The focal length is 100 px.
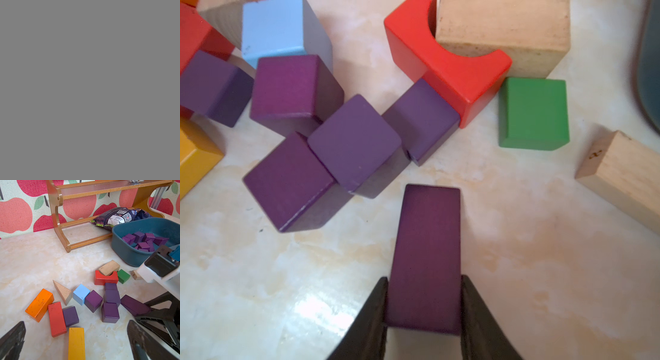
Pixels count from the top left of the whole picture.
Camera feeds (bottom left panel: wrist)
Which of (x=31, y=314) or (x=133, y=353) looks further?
(x=31, y=314)

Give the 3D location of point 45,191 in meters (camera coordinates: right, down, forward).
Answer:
(-0.198, -0.322, 0.408)

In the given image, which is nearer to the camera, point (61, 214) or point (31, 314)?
point (31, 314)

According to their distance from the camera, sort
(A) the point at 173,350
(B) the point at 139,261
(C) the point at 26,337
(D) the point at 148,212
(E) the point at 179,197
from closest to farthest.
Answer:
1. (C) the point at 26,337
2. (A) the point at 173,350
3. (B) the point at 139,261
4. (D) the point at 148,212
5. (E) the point at 179,197

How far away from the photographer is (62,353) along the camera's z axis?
0.603 feet

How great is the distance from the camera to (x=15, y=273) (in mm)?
284

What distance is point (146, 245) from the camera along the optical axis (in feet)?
1.221

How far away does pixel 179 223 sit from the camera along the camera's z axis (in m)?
0.572

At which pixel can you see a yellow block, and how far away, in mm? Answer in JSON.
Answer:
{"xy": [76, 343], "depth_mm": 183}

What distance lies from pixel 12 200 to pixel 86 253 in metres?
0.372

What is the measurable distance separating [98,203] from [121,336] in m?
0.587

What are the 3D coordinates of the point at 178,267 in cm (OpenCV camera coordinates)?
(10.3, -0.3, 13.8)

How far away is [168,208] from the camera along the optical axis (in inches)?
27.30

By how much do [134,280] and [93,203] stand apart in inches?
17.92

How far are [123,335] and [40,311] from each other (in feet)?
0.577

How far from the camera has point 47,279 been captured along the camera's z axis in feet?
0.925

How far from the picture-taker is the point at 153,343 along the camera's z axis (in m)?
0.074

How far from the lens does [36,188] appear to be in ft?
1.266
